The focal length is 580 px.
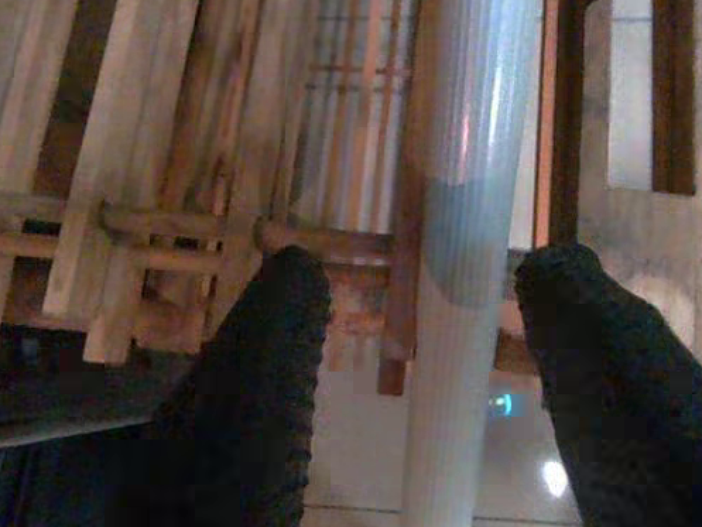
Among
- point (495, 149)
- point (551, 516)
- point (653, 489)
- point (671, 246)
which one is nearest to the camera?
point (653, 489)

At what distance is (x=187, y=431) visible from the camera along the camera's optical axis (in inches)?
2.53

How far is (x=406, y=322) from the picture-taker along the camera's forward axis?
0.403ft

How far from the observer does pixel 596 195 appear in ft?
0.464

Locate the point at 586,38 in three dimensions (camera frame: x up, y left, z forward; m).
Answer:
(0.059, -0.062, 0.147)

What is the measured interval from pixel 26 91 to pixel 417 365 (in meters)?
0.134

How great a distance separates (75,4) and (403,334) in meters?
0.144

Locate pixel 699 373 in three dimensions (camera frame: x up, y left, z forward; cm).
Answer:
(-1.3, -4.0, 6.5)

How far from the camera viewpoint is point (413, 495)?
0.470ft

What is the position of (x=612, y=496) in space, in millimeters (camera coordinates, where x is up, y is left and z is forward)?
(-27, -30, 66)

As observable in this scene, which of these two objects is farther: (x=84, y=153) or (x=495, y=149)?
(x=84, y=153)

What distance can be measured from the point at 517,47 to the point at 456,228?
35 mm

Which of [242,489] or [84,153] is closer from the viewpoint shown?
[242,489]

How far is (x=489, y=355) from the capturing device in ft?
0.409

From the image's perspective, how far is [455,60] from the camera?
0.340ft

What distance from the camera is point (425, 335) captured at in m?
0.122

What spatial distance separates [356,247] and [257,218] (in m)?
0.027

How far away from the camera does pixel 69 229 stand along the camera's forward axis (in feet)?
0.478

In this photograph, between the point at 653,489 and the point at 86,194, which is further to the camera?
the point at 86,194

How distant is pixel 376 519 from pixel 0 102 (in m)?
0.551

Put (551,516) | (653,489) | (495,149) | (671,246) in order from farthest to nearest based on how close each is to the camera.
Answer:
(551,516) → (671,246) → (495,149) → (653,489)

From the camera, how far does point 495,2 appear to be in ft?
0.321

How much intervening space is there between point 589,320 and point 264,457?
0.148 ft
